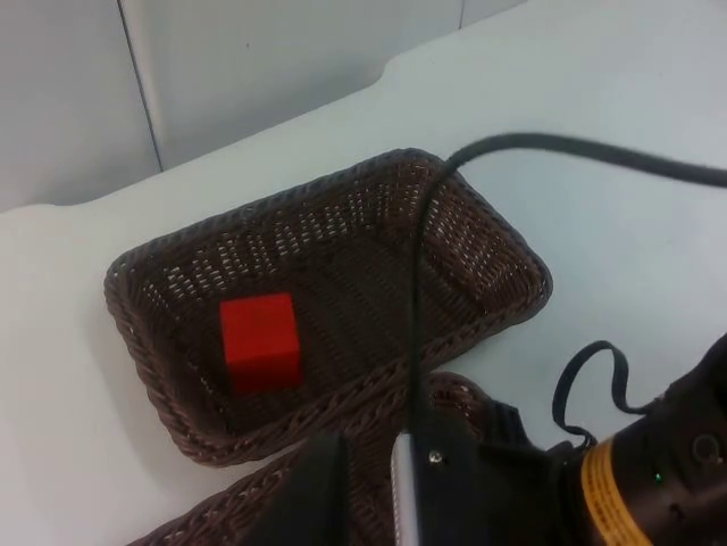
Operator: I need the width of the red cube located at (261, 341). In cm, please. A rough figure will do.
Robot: 5 cm.
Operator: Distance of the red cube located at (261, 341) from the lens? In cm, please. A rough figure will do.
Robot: 47 cm.
